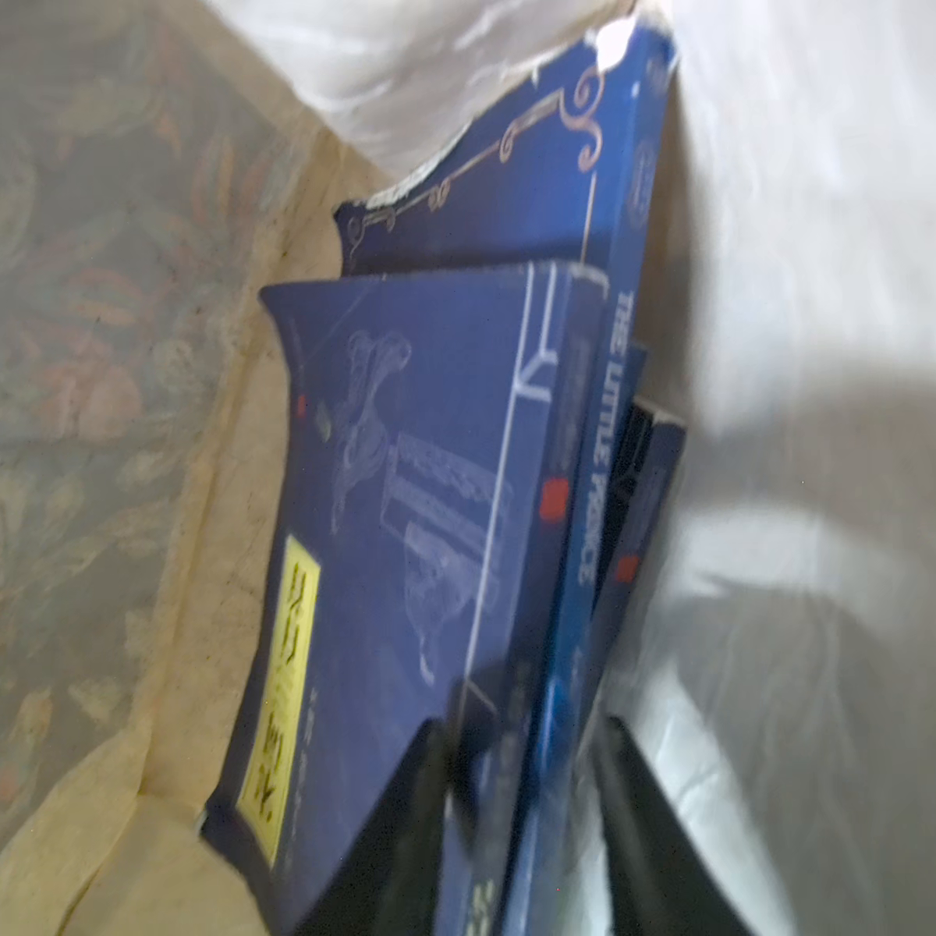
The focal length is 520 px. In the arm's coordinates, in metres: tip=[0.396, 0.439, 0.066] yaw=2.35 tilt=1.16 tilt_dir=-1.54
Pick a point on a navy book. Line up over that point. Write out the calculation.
Navy book: pixel (436, 365)
Spot straight below the gripper: (529, 756)
Error right in the image: about -0.012 m
Error up in the image: about 0.071 m
Image right, in the arm's axes = (cos(yaw), sin(yaw)) = (cos(2.35), sin(2.35)) = (-0.703, 0.711)
Image up, in the arm's axes = (-sin(yaw), cos(yaw)) = (-0.711, -0.703)
Move = error right * image right + error up * image up = -0.012 * (-0.703, 0.711) + 0.071 * (-0.711, -0.703) = (-0.042, -0.058) m
Goal = tip + move = (0.396, 0.439) + (-0.042, -0.058) = (0.354, 0.381) m
Distance to move = sqrt((-0.042)^2 + (-0.058)^2) = 0.072 m
Lined up before moving (within 0.02 m)? 0.072 >= 0.02, so no
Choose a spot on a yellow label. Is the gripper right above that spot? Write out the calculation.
Yellow label: pixel (270, 765)
Spot straight below the gripper: (529, 756)
Error right in the image: about -0.109 m
Error up in the image: about -0.026 m
Image right, in the arm's axes = (cos(yaw), sin(yaw)) = (cos(2.35), sin(2.35)) = (-0.703, 0.711)
Image up, in the arm's axes = (-sin(yaw), cos(yaw)) = (-0.711, -0.703)
Move = error right * image right + error up * image up = -0.109 * (-0.703, 0.711) + (-0.026) * (-0.711, -0.703) = (0.095, -0.059) m
Goal = tip + move = (0.396, 0.439) + (0.095, -0.059) = (0.491, 0.380) m
Distance to move = sqrt(0.095^2 + (-0.059)^2) = 0.112 m
Lined up (within 0.02 m)? 0.112 >= 0.02, so no
